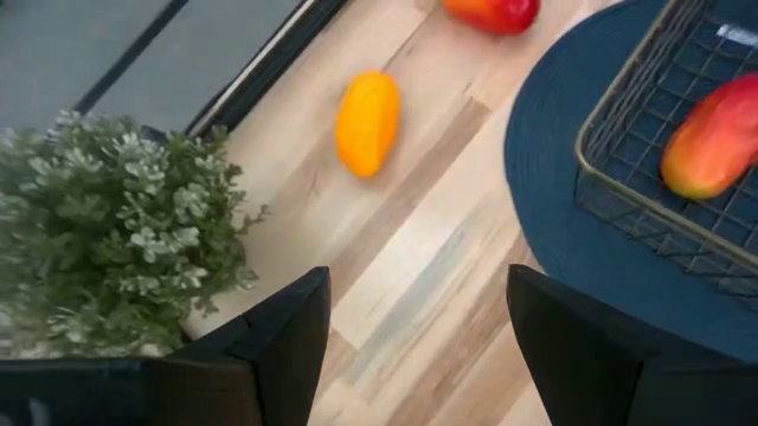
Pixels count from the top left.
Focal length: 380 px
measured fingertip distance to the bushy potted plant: 205 mm.
